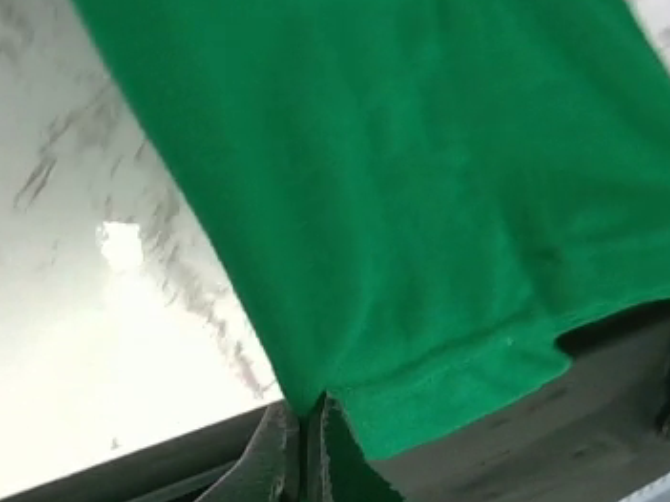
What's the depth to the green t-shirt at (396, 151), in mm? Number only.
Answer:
259
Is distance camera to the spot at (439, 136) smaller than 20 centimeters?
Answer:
No
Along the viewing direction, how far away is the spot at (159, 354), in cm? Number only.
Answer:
24.3
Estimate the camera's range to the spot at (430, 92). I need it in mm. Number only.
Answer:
261
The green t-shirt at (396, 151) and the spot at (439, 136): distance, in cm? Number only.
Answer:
1.8
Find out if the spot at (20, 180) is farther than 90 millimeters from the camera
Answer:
Yes
